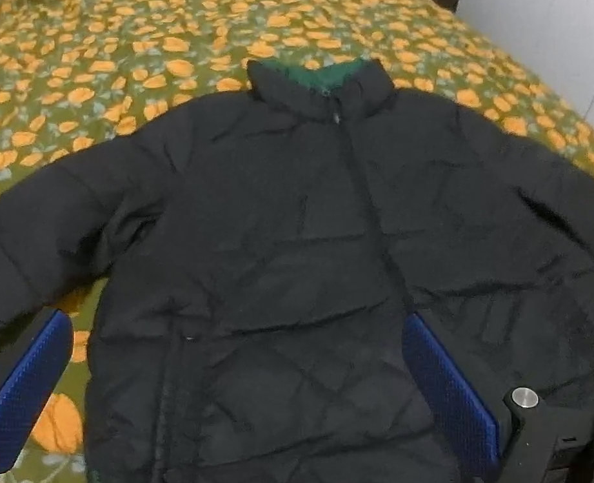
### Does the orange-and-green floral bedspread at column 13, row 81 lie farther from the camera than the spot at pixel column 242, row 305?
yes

